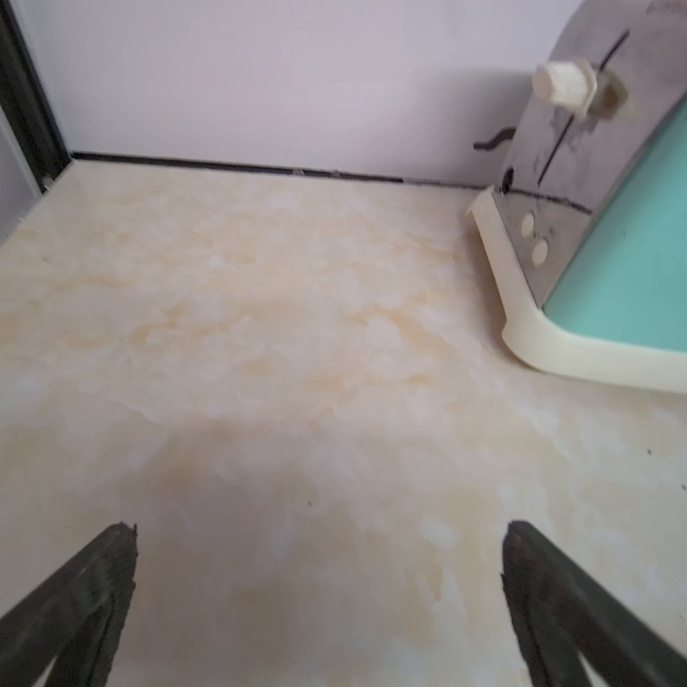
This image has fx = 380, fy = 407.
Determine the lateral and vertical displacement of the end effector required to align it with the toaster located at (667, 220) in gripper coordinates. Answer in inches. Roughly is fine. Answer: right 6 inches, then up 2 inches
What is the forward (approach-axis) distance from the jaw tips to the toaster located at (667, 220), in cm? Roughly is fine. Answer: 11 centimeters
